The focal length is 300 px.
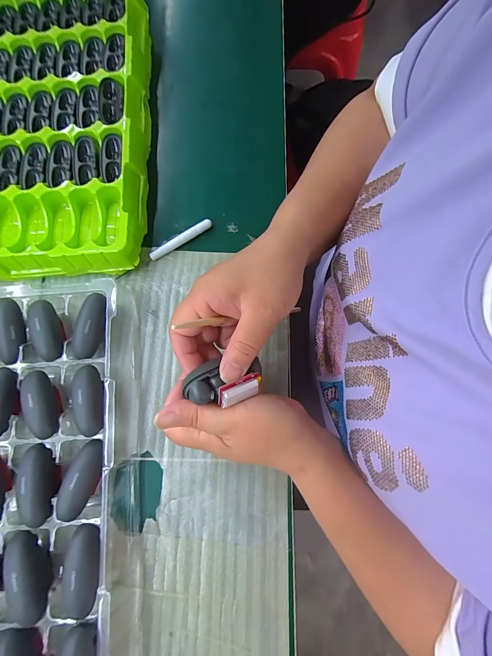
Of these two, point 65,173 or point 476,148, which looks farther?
point 65,173

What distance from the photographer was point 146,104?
393mm

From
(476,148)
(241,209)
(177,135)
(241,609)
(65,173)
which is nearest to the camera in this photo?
(476,148)

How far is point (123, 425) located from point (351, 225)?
0.292m

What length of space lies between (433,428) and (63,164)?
439 mm

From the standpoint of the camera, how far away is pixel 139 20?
383 millimetres

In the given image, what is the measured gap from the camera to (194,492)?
11.61 inches

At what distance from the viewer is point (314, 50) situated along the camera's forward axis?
2.780 ft

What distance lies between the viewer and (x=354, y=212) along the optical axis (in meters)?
0.253

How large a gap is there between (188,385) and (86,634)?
0.221 meters

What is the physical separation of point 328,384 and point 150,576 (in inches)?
9.64

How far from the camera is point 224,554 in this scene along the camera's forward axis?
0.933ft

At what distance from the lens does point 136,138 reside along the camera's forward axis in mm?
352

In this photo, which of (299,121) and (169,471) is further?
(299,121)

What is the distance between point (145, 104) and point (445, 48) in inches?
13.36

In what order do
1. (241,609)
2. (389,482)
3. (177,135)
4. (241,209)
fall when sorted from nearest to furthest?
(389,482) → (241,609) → (177,135) → (241,209)

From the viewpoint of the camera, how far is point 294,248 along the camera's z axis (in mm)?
228

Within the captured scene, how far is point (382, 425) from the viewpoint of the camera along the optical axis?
207 millimetres

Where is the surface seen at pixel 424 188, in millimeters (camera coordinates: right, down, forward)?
(112, -88, 190)

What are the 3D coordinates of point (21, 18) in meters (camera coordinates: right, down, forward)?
(-0.295, -0.407, 0.397)

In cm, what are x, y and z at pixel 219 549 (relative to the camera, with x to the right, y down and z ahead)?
(-2.5, 21.0, 28.6)

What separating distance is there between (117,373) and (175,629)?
240mm

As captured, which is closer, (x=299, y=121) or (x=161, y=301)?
(x=161, y=301)
